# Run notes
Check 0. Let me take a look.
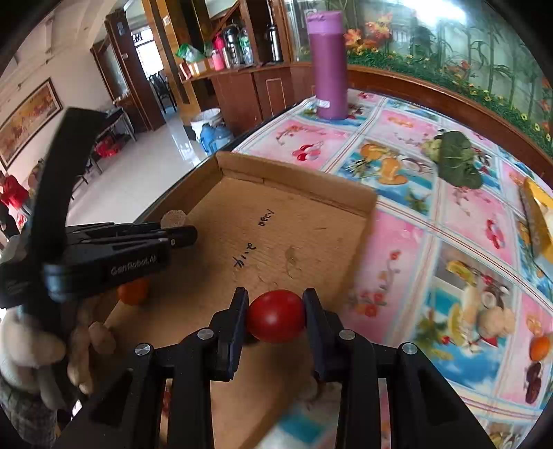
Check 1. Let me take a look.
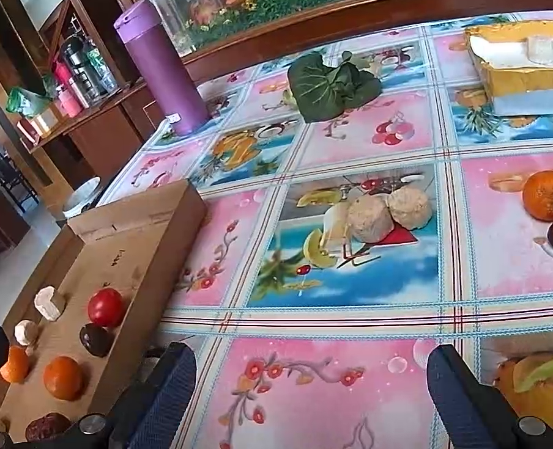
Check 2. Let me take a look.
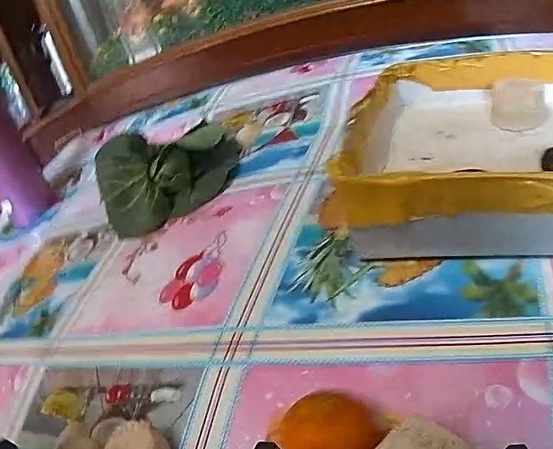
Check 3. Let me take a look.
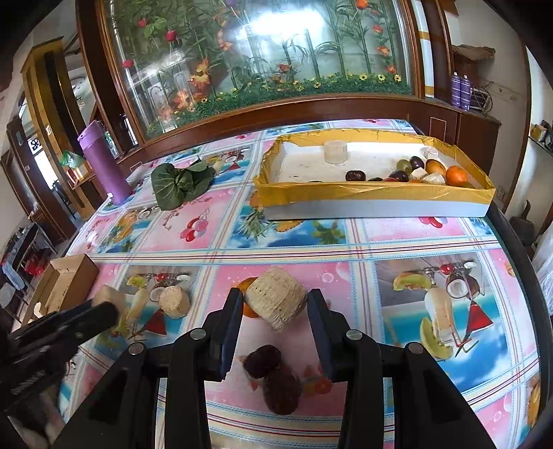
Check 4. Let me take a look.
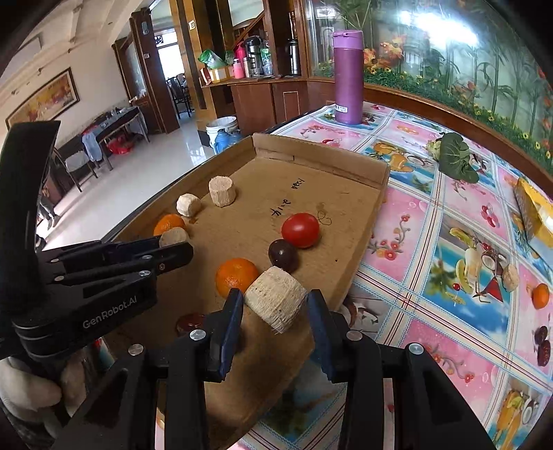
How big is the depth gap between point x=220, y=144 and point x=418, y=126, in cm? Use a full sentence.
The additional distance from the camera to point x=220, y=144, beyond point x=418, y=126, is 118.2 cm.
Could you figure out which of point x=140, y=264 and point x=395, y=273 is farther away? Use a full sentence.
Measured from the camera, the farther of point x=140, y=264 and point x=395, y=273 is point x=395, y=273.
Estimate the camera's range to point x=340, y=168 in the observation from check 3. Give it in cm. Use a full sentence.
The picture puts point x=340, y=168 in the observation from check 3 at a depth of 29.4 cm.
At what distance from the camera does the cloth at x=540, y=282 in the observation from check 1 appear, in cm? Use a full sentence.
From the lens, the cloth at x=540, y=282 in the observation from check 1 is about 16.5 cm away.
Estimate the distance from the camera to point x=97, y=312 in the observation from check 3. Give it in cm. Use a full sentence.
In camera coordinates, point x=97, y=312 in the observation from check 3 has a depth of 10.3 cm.
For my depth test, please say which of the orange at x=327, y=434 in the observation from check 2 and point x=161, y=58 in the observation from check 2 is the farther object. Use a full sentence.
Between the orange at x=327, y=434 in the observation from check 2 and point x=161, y=58 in the observation from check 2, the greater distance from the camera belongs to point x=161, y=58 in the observation from check 2.
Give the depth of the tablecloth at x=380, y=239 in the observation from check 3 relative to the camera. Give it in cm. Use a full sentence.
The tablecloth at x=380, y=239 in the observation from check 3 lies at roughly 18.8 cm from the camera.
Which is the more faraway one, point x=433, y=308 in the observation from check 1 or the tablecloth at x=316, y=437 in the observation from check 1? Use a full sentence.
Measured from the camera, the farther of point x=433, y=308 in the observation from check 1 and the tablecloth at x=316, y=437 in the observation from check 1 is point x=433, y=308 in the observation from check 1.
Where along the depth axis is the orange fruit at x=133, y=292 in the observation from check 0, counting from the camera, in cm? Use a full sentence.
By my estimate, the orange fruit at x=133, y=292 in the observation from check 0 is 16.3 cm from the camera.
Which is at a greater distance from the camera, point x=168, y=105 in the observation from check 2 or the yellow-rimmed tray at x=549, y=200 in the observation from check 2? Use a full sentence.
Ranking point x=168, y=105 in the observation from check 2 and the yellow-rimmed tray at x=549, y=200 in the observation from check 2 by depth, the farther comes out as point x=168, y=105 in the observation from check 2.
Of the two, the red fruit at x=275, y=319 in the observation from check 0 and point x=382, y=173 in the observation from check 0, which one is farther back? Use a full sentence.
Of the two, the red fruit at x=275, y=319 in the observation from check 0 and point x=382, y=173 in the observation from check 0, the farther is point x=382, y=173 in the observation from check 0.
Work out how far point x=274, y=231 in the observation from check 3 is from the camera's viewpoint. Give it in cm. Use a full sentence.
Measured from the camera, point x=274, y=231 in the observation from check 3 is 22.7 cm away.
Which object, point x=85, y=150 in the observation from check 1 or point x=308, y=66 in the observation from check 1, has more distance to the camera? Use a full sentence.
Seen from the camera, of point x=85, y=150 in the observation from check 1 and point x=308, y=66 in the observation from check 1 the further one is point x=85, y=150 in the observation from check 1.
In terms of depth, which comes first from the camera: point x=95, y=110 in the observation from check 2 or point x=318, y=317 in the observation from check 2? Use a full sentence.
Of the two, point x=95, y=110 in the observation from check 2 and point x=318, y=317 in the observation from check 2, the one nearest the camera is point x=318, y=317 in the observation from check 2.
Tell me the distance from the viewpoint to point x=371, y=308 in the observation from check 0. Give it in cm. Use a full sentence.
The camera sees point x=371, y=308 in the observation from check 0 at a depth of 15.2 cm.
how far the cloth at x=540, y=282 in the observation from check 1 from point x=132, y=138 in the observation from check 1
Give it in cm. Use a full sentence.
The straight-line distance between the cloth at x=540, y=282 in the observation from check 1 and point x=132, y=138 in the observation from check 1 is 162.8 cm.
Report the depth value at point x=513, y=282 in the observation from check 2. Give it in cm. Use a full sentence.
Along the camera's viewing axis, point x=513, y=282 in the observation from check 2 is 18.2 cm out.
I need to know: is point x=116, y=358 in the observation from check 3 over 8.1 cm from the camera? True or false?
true
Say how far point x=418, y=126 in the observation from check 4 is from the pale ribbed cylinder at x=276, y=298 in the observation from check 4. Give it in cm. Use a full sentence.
From point x=418, y=126 in the observation from check 4 to the pale ribbed cylinder at x=276, y=298 in the observation from check 4 it is 51.7 cm.
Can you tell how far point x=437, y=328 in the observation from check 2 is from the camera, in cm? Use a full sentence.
Along the camera's viewing axis, point x=437, y=328 in the observation from check 2 is 17.7 cm out.
